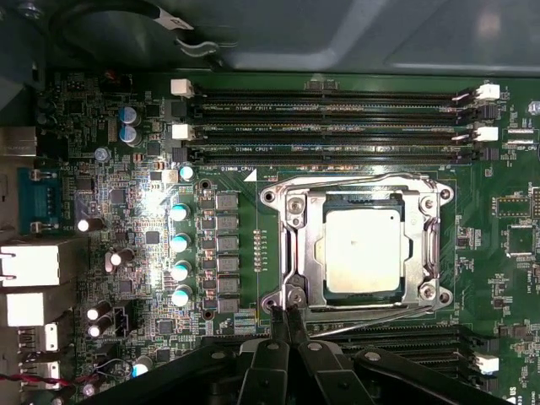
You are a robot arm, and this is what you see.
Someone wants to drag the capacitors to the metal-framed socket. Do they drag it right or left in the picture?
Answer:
Right
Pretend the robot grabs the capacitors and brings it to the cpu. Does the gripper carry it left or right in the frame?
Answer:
Right
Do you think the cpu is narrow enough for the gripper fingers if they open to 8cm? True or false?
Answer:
True
